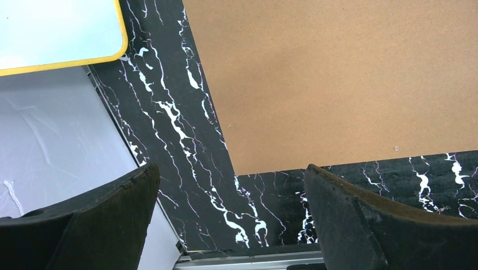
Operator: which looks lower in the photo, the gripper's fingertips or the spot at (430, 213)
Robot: The spot at (430, 213)
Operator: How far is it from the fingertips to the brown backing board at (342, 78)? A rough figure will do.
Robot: Roughly 19cm
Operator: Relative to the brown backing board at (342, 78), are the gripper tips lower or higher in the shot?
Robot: Lower
